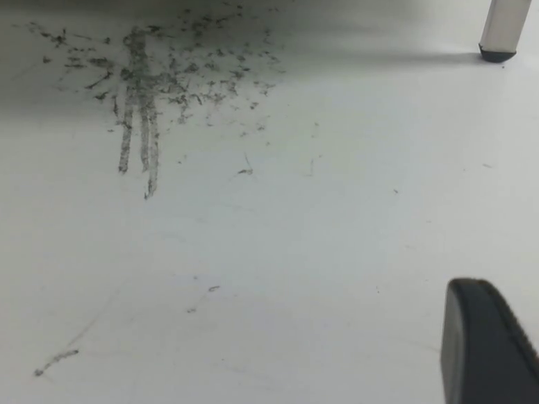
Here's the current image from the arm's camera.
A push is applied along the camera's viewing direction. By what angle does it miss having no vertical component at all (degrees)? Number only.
46
